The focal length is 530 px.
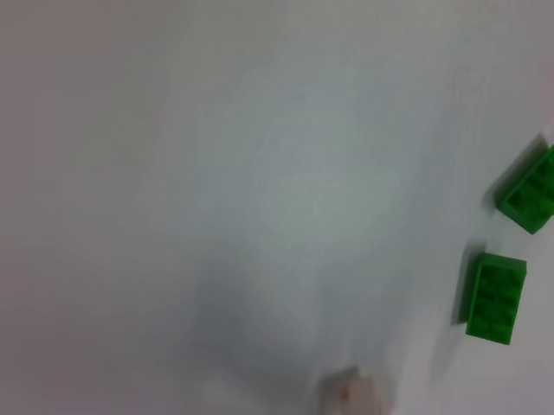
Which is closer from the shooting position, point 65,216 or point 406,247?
point 65,216

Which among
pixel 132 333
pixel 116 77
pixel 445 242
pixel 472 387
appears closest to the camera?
pixel 116 77

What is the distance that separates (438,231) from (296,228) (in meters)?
0.06

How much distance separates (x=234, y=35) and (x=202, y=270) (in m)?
0.06

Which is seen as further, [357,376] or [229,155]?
[357,376]

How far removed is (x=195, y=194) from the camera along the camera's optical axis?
131 mm

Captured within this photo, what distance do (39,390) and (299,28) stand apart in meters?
0.11

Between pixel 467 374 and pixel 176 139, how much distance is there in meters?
0.16

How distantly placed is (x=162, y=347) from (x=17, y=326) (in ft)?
0.12

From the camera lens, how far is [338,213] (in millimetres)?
155

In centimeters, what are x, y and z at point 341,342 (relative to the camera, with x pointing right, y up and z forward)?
(2.3, -4.4, 17.5)

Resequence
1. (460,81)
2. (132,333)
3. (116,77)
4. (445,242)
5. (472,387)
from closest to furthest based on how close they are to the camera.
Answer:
(116,77) < (132,333) < (460,81) < (445,242) < (472,387)

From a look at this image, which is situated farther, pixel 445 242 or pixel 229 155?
pixel 445 242

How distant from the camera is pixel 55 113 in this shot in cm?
10.9

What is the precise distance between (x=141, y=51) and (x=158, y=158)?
0.079ft

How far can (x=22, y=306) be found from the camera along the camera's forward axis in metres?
0.12

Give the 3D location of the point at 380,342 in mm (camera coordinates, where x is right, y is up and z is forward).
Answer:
(38, -46, 184)

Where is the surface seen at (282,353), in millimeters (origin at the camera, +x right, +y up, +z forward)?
(3, -44, 163)

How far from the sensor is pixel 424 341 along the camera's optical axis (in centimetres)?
19.7

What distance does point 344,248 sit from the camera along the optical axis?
0.529ft

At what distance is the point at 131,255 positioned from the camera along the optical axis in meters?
0.13

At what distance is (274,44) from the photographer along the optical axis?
0.13 metres

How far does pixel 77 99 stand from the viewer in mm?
110
